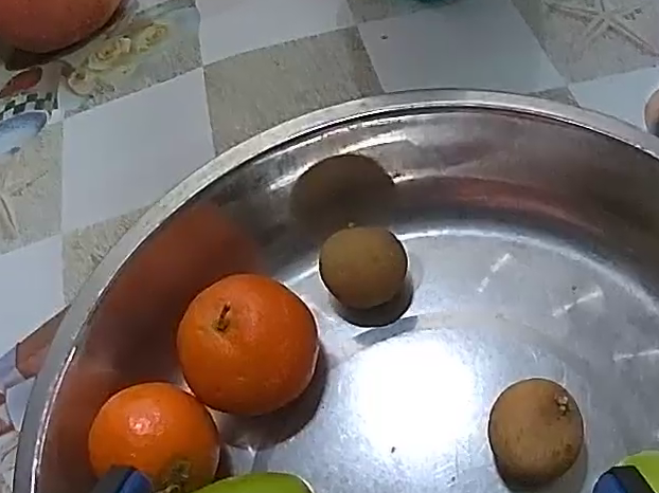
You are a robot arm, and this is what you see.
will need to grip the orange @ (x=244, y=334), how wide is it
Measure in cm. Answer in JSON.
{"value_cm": 3.9}
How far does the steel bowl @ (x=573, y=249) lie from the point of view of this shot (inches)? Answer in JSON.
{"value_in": 7.8}
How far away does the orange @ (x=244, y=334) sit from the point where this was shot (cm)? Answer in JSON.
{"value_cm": 17.0}
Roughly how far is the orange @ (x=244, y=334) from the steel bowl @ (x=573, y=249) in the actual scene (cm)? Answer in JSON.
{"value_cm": 10.4}
